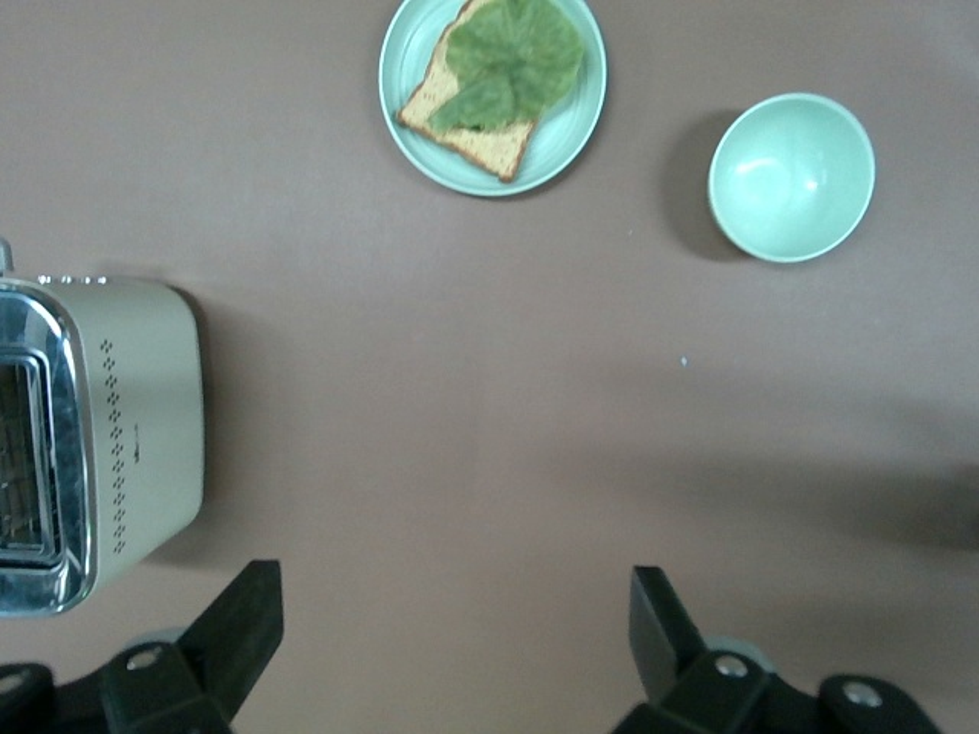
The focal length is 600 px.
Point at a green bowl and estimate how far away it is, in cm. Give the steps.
Pixel: (790, 182)
Opposite edges: (791, 94), (791, 260)
Size in pixels = 260 - 94 = 166 px
Real size ~ 13.8 cm
Depth = focal length * real size / size in pixels = 600 * 13.8 / 166 = 49.9 cm
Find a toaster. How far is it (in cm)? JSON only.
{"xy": [100, 352], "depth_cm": 43.5}
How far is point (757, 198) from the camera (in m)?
0.54
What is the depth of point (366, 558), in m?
0.61
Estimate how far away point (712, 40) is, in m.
0.53
